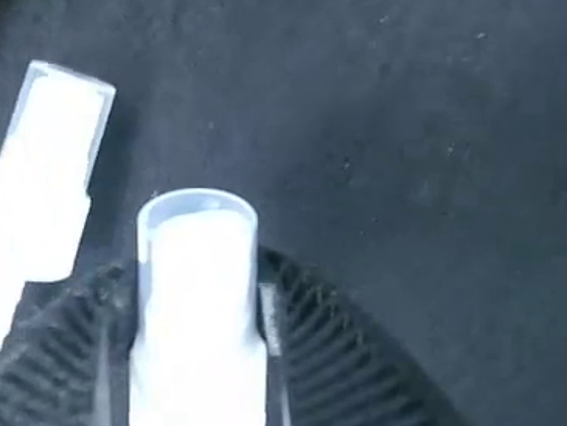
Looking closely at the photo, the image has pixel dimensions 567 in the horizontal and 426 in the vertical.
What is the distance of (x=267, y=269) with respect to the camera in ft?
0.424

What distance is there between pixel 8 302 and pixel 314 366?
7.6 cm

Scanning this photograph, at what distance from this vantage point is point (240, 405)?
125mm

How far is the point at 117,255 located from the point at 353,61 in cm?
6.8

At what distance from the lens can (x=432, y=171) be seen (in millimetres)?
165

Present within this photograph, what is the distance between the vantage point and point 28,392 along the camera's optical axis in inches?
3.74

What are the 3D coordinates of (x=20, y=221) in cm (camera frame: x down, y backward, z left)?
(0.2, -13.4, 5.1)

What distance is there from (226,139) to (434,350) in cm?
7.5

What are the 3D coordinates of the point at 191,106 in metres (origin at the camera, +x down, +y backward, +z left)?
(-0.023, -0.151, 0.020)

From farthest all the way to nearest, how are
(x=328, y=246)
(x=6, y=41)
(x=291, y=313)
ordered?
1. (x=328, y=246)
2. (x=6, y=41)
3. (x=291, y=313)

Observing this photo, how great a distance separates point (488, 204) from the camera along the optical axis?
16.9 centimetres

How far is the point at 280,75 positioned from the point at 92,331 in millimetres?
72

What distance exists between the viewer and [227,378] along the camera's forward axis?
0.123 meters

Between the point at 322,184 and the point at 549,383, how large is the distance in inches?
3.16

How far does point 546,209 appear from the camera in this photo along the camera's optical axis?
6.78 inches

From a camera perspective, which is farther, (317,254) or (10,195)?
(317,254)

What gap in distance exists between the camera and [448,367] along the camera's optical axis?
0.181 meters

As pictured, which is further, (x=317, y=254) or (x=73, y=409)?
(x=317, y=254)

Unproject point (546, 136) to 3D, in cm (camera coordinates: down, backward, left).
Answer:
(-1.8, -16.7, -6.1)

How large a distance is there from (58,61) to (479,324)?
4.61 inches

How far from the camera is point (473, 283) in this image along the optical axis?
0.175 m

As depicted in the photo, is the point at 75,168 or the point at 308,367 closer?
the point at 308,367

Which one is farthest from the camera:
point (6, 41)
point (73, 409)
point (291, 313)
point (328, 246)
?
point (328, 246)
